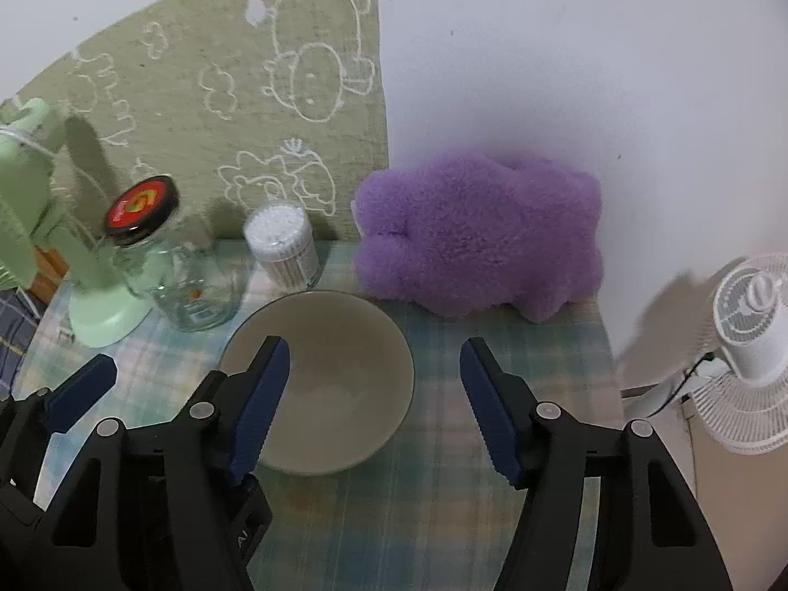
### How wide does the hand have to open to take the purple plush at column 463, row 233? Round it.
12 centimetres

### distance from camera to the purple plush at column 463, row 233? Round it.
24 centimetres

